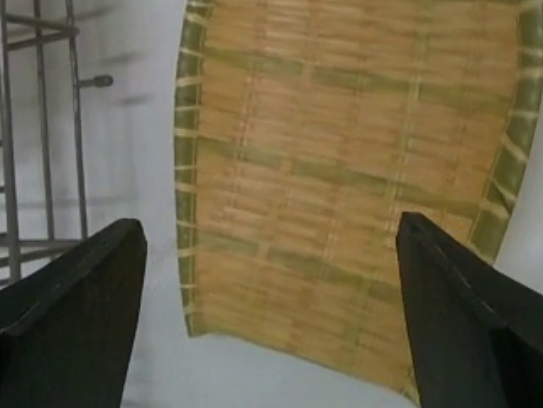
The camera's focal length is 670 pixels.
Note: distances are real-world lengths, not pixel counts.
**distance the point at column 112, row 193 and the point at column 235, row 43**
about 4.8in

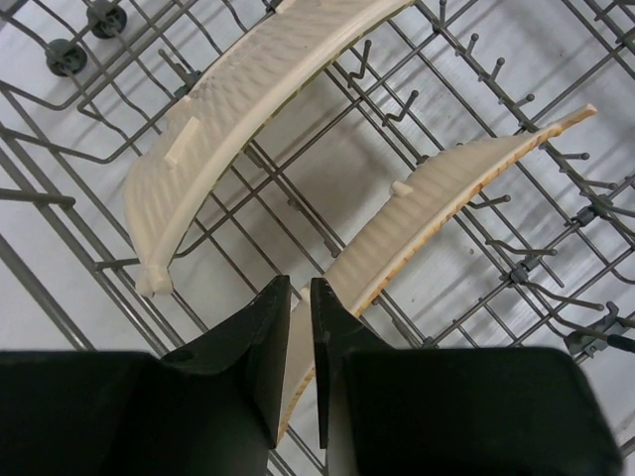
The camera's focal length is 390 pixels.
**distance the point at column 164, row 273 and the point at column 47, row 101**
about 13.0in

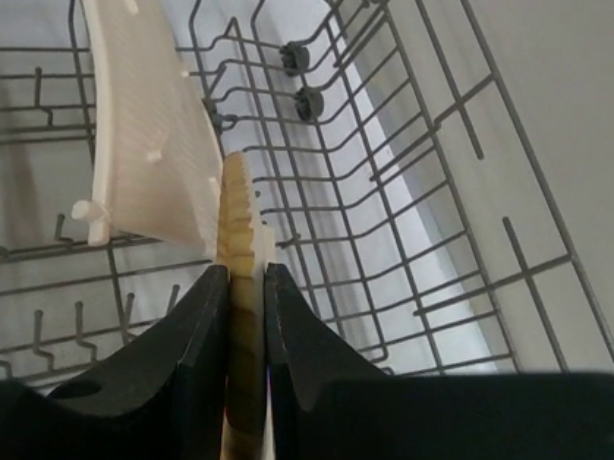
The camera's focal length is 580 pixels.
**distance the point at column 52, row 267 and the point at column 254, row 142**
about 8.4in

